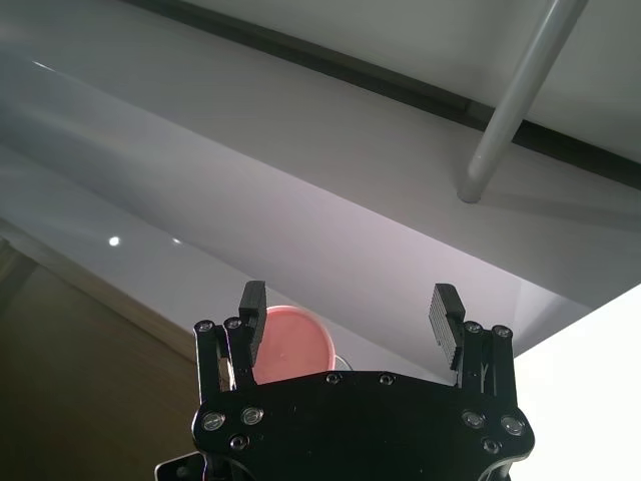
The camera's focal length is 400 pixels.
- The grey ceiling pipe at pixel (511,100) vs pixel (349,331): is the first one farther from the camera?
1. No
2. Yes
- 1
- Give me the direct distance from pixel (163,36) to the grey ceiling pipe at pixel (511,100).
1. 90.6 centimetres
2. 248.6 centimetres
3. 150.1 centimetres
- 1
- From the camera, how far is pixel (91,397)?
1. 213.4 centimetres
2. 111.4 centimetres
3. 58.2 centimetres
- 2
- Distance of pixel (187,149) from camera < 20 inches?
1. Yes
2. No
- 2
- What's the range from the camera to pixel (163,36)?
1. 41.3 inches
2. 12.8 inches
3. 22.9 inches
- 1
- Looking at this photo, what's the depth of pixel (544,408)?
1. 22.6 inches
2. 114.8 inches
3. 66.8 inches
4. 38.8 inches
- 1
